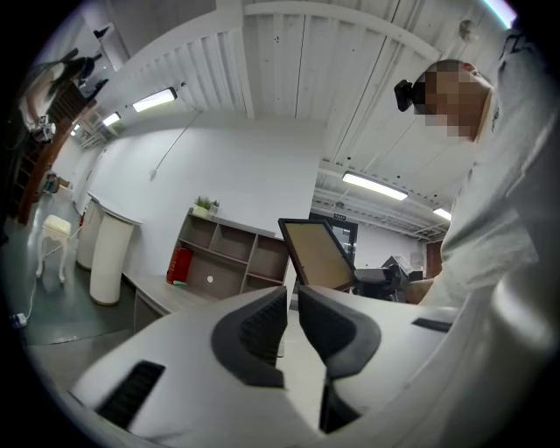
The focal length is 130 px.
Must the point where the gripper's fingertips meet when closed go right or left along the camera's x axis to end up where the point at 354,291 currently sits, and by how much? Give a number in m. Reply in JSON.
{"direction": "right", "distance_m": 0.164}

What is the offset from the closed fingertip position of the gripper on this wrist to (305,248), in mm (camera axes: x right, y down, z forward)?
(42, 6, 182)

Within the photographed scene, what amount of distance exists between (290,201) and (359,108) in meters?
1.43

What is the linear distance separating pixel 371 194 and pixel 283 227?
299.4 cm

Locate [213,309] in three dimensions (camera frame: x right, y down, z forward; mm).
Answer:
(-42, 52, 64)

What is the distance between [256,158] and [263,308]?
1404 mm

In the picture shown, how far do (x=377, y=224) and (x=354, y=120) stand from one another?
10.426ft

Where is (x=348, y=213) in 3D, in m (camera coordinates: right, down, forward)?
(1.839, -0.227, 3.496)

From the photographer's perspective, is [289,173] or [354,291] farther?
[289,173]

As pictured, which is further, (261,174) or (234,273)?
(261,174)

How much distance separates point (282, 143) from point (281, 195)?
68.1 cm

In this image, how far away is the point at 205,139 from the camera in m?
1.36

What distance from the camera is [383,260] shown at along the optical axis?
11.166ft

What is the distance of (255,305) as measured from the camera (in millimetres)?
72

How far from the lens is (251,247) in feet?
3.23

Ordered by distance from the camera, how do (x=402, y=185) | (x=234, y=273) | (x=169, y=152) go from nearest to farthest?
(x=234, y=273)
(x=169, y=152)
(x=402, y=185)

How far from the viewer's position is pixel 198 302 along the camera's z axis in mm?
644

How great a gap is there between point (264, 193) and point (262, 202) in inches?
3.41

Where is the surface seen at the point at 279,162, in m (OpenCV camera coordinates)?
(-0.039, -0.599, 1.254)

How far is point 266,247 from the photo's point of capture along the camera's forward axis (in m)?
0.94

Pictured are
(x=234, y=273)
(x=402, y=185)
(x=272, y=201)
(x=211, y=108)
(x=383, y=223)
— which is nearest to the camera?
(x=234, y=273)

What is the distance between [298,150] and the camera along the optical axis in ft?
4.32

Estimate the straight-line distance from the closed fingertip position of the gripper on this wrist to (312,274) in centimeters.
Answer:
14.9

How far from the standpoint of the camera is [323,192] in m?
2.93

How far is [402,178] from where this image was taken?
1857 millimetres

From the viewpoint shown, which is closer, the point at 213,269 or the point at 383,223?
the point at 213,269

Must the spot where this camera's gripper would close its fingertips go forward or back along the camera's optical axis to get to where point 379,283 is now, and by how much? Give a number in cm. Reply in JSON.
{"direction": "forward", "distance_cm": 13.8}
